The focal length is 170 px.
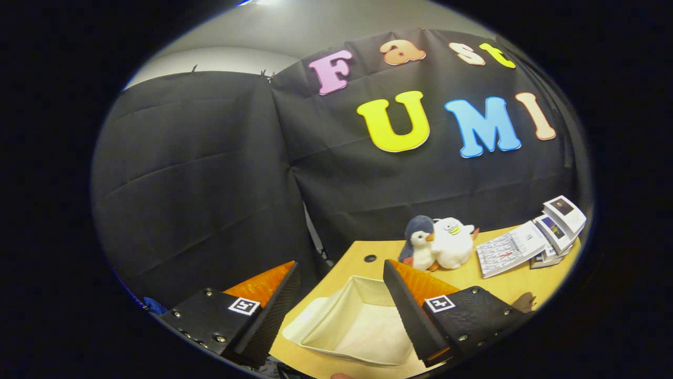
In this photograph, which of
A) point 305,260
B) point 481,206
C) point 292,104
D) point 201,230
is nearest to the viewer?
point 201,230

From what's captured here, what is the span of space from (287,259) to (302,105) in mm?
867

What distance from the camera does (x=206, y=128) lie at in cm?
45.8

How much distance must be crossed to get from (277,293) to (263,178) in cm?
69.2

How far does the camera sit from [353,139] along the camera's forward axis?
69.5cm

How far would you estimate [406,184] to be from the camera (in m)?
0.679

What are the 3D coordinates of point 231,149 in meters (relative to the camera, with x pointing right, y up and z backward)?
(-0.450, 0.201, -0.566)

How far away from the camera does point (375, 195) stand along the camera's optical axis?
29.20 inches

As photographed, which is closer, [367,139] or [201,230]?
[201,230]

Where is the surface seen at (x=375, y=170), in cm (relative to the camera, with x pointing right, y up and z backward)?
(14.3, 10.6, -70.8)

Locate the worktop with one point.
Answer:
(518, 283)

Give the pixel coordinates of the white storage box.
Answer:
(349, 323)

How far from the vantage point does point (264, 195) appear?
690 millimetres

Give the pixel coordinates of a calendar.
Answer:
[510, 252]

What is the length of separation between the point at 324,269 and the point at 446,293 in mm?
1002

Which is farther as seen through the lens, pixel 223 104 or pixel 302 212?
pixel 302 212

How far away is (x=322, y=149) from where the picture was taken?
753 mm

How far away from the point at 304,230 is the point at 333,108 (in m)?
0.701

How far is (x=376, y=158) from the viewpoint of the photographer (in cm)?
69.1

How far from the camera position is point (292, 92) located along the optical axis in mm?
702
